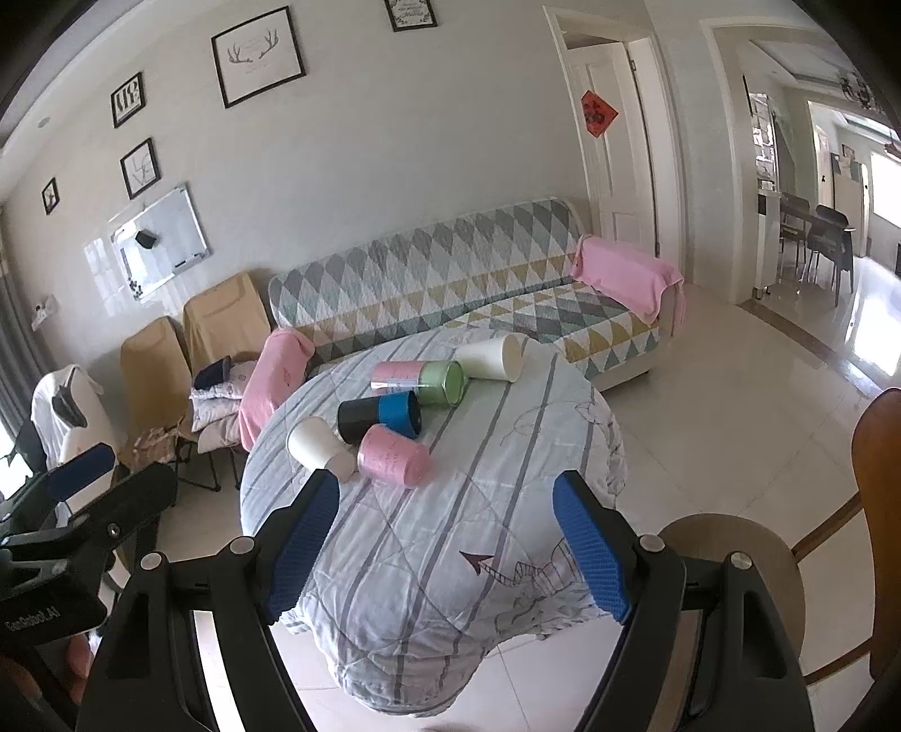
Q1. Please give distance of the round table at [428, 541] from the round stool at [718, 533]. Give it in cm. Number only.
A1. 54.7

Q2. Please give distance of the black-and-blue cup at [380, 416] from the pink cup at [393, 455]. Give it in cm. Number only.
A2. 8.3

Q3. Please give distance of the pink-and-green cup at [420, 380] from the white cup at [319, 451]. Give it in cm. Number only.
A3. 17.3

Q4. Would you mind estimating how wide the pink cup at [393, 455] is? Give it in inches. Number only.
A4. 2.3

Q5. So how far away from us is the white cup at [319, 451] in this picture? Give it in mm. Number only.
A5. 418

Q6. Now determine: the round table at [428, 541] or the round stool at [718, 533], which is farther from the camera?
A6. round stool

